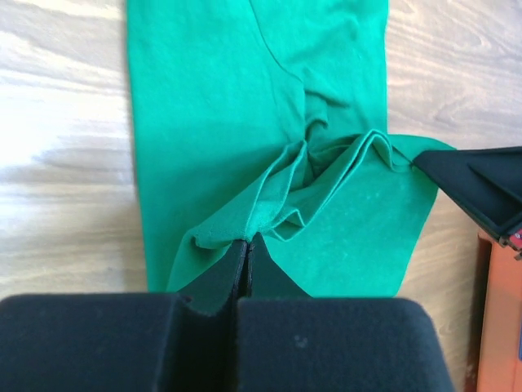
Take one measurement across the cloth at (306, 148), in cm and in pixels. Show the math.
Real size ≈ 22.4 cm
Edges: (135, 148), (444, 148)
Apparent size = 444 - 135 = 309 px
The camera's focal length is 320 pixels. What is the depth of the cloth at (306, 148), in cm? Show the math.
Distance = focal length × real size / apparent size = 320 × 22.4 / 309 = 23.2 cm
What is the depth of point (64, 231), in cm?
18.2
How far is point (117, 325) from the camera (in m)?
0.031
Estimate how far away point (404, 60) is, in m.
0.334
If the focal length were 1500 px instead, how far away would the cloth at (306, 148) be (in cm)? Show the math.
Distance = focal length × real size / apparent size = 1500 × 22.4 / 309 = 108.7 cm
